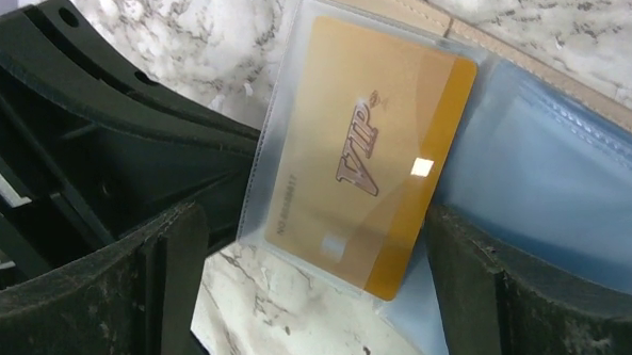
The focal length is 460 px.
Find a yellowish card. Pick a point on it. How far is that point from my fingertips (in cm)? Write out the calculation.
Where the fingertips would meet: at (314, 214), depth ≈ 14.9 cm
Yellowish card: at (383, 89), depth ≈ 14.3 cm
Forward = object depth − fingertip depth = 14.3 − 14.9 = -0.6 cm
Right of the fingertips ≈ 2.1 cm
Down from the fingertips ≈ -3.9 cm
Distance = √(forward² + right² + down²) = √((-0.6)² + 2.1² + (-3.9)²) = 4.5 cm
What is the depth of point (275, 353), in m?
0.237
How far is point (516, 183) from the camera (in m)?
0.129
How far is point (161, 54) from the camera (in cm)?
28.6
